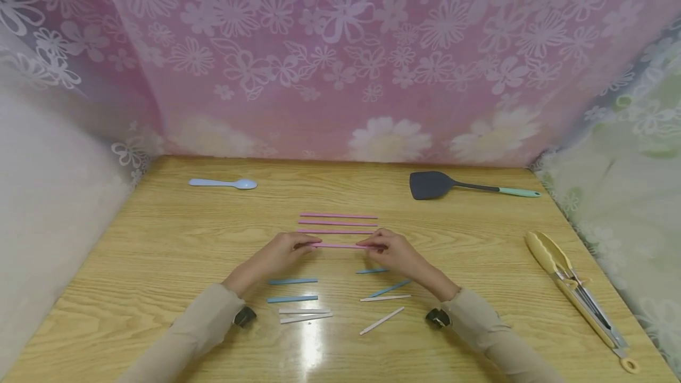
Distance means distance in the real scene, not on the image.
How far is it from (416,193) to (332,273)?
294 millimetres

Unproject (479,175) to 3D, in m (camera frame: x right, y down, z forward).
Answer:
(0.381, -0.048, 0.668)

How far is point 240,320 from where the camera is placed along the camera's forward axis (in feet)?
1.221

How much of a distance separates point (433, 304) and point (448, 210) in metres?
0.236

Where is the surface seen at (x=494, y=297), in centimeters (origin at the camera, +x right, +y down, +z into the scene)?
(29.3, 21.4, 46.5)

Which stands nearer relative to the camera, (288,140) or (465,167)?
(288,140)

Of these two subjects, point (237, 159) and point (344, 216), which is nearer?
point (344, 216)

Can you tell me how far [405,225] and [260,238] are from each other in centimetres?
30.8

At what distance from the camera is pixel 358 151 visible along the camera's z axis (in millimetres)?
611

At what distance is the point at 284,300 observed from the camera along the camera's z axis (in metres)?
0.442

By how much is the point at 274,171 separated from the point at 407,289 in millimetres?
430

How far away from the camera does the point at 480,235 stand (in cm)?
54.7

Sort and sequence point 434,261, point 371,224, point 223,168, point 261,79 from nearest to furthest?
point 261,79, point 434,261, point 371,224, point 223,168

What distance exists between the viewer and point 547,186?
64.7 cm

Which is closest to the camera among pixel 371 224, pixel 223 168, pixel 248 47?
pixel 248 47

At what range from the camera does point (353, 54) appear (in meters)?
0.396

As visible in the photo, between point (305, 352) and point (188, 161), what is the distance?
0.565 m

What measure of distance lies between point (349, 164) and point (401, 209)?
7.67 inches

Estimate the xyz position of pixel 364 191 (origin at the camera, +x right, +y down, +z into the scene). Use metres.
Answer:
(0.075, 0.001, 0.617)

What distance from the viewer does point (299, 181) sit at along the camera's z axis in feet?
2.072

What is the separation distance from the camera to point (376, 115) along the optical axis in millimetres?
512

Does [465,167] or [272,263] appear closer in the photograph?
[272,263]

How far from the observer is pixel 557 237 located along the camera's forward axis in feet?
1.820
